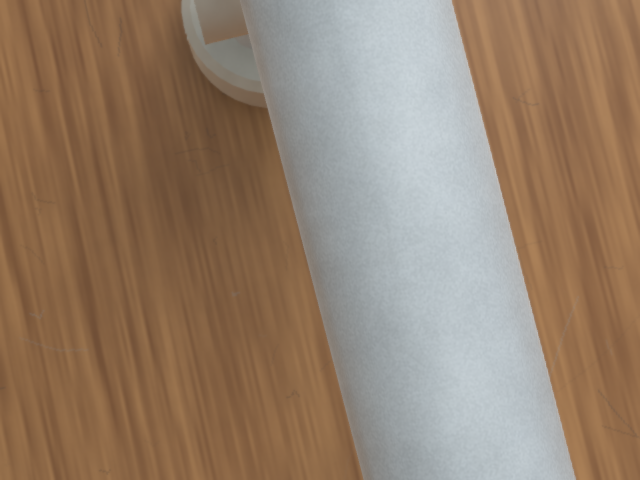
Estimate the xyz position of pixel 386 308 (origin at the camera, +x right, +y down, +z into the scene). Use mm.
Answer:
(14, 14, 374)

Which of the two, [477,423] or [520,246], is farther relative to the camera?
[520,246]

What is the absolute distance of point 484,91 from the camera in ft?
2.58

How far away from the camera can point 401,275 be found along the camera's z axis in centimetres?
37.2

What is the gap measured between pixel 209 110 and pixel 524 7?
0.485 feet

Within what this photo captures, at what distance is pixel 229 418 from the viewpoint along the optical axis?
76.3cm

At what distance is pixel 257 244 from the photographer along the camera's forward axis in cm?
77.5

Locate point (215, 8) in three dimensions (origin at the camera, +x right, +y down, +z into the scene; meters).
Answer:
(-0.039, -0.087, 0.665)

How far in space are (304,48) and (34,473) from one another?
426 mm

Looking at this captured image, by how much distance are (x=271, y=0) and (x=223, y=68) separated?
37.4 cm

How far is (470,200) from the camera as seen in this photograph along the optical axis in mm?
377

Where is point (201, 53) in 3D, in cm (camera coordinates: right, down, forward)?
(-5.0, -7.9, 75.5)

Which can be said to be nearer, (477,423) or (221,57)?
(477,423)

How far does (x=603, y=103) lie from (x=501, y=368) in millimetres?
427

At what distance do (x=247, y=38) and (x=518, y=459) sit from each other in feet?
1.29

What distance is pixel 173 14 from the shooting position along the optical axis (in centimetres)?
79.1

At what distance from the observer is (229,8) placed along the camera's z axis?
0.67m

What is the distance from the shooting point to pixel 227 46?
2.470 feet

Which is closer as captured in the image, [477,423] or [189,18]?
[477,423]

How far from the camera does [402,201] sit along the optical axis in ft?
1.22
